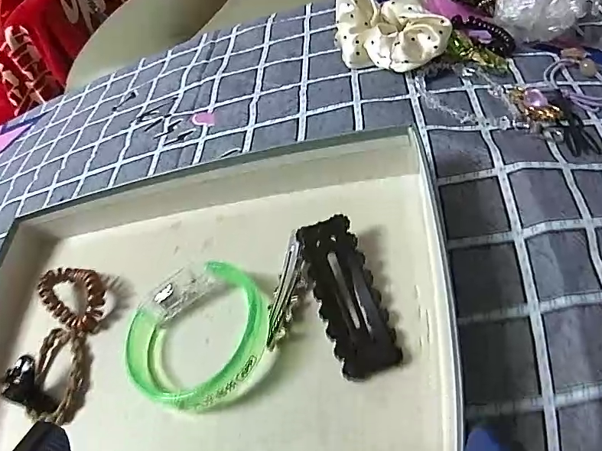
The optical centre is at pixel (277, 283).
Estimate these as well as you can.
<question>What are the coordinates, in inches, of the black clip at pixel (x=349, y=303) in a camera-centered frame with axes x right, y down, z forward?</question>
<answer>1.5, 0.2, 8.3</answer>
